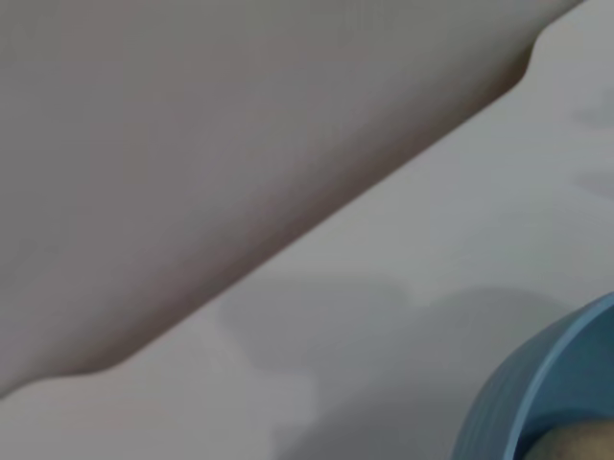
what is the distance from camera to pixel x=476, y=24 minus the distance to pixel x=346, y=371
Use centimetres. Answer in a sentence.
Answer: The front-to-back separation from pixel x=346, y=371 back to pixel x=476, y=24 is 5.2 cm.
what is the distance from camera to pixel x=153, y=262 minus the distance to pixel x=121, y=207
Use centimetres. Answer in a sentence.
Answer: The front-to-back separation from pixel x=121, y=207 back to pixel x=153, y=262 is 4.6 cm.
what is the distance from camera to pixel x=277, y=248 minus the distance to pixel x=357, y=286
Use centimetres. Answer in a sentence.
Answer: The front-to-back separation from pixel x=357, y=286 back to pixel x=277, y=248 is 6.1 cm.
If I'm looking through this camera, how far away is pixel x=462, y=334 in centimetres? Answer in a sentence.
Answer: The range from the camera to pixel x=462, y=334 is 32.0 cm.
